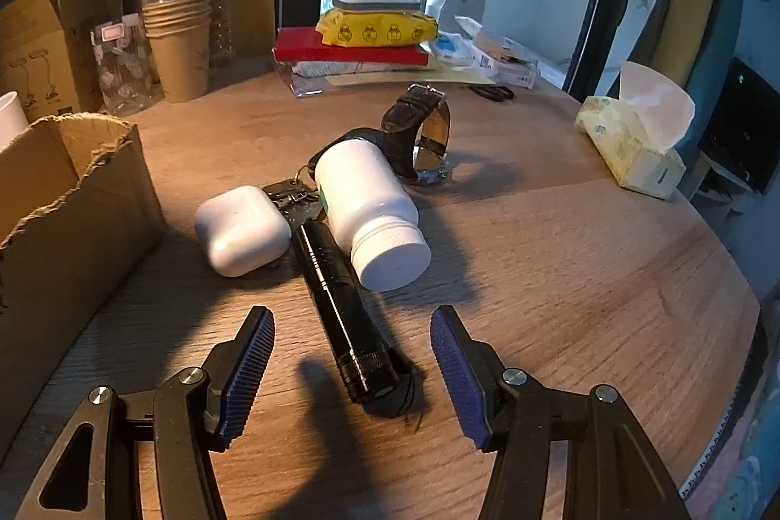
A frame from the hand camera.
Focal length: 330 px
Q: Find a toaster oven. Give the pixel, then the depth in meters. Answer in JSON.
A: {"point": null, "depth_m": null}
